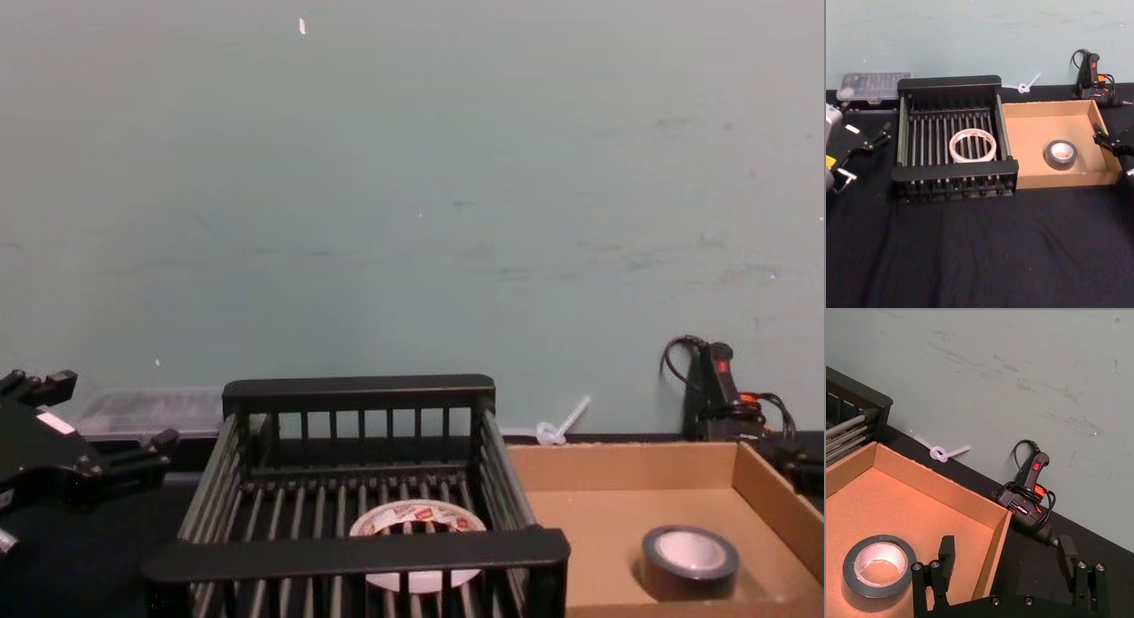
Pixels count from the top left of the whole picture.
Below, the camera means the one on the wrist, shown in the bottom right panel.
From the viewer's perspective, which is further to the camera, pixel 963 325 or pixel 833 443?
pixel 963 325

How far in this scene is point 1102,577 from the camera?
0.145 meters

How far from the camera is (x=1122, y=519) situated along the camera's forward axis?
1.279 ft

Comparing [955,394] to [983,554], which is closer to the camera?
[983,554]

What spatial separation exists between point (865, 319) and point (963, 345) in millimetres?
160

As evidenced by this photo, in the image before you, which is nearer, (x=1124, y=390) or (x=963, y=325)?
(x=1124, y=390)

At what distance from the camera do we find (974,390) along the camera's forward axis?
377 mm

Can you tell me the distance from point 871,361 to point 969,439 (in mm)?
198

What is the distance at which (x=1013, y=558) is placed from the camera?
31.4 cm

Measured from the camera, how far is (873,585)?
0.213 meters

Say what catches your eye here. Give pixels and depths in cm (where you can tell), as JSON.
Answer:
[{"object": "black box", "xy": [828, 380], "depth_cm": 32.7}, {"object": "brown box", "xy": [919, 509], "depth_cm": 32.4}, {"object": "silver tape", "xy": [854, 583], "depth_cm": 20.9}, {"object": "white tie", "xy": [941, 452]}]

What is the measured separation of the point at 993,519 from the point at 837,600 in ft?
0.604

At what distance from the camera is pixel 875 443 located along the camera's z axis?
334mm

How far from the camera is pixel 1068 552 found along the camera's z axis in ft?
0.525

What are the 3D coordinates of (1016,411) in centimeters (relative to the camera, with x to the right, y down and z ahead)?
(5.3, -7.7, 36.9)

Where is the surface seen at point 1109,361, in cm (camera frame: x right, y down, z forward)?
(15.9, -12.8, 30.3)

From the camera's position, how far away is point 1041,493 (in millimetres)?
358

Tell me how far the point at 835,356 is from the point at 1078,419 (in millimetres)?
402
